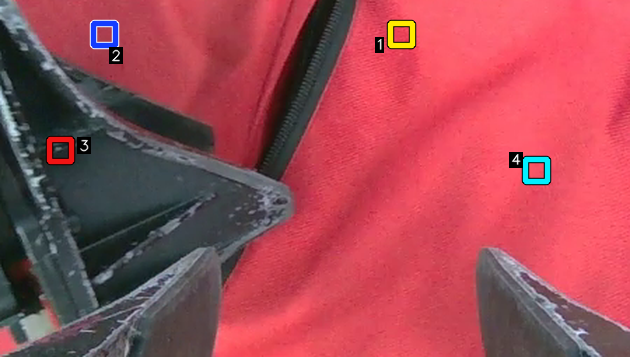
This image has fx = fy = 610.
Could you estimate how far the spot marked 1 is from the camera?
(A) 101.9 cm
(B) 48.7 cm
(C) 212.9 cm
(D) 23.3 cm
D
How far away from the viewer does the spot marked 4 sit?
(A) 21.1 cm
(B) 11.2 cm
A
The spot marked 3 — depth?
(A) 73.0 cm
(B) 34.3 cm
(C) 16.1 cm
C
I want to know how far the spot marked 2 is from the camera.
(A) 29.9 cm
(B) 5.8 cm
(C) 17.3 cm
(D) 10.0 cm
A
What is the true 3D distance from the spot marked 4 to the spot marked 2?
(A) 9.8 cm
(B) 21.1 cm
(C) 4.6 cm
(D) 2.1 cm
B
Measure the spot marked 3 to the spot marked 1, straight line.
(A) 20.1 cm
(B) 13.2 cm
B
